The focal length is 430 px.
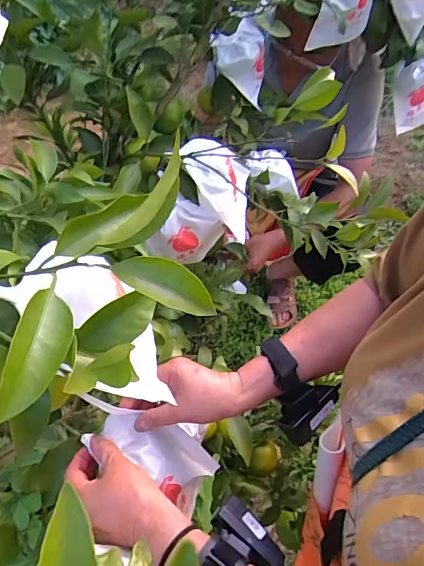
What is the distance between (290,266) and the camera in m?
1.354

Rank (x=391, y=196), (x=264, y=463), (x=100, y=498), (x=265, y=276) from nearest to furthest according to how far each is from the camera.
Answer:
(x=100, y=498) < (x=264, y=463) < (x=265, y=276) < (x=391, y=196)

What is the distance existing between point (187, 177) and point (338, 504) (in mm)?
442

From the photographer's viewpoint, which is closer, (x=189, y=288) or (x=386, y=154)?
(x=189, y=288)

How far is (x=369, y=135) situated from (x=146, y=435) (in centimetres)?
88.3

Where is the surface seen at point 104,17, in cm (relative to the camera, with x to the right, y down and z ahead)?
(-15.8, -38.9, 62.9)

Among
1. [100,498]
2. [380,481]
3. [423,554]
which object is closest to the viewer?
[423,554]

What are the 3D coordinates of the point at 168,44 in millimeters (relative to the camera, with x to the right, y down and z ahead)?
(-72, -393, 705)

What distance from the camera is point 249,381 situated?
17.60 inches

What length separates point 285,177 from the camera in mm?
797

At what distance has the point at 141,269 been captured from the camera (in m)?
0.254

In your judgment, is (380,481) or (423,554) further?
(380,481)

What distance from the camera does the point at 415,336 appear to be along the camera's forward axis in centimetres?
30.2

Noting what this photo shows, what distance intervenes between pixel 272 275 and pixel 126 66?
31.92 inches

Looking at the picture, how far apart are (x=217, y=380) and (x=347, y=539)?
187 mm

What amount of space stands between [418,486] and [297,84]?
0.971 metres

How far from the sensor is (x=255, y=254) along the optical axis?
1044mm

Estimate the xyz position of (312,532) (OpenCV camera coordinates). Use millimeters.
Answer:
(117, 289, 497)

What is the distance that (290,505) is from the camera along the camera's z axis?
725 millimetres

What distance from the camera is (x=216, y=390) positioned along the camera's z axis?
0.435 m

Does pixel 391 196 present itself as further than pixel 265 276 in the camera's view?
Yes

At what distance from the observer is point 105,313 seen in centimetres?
26.2

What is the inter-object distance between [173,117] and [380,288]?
1.668 feet
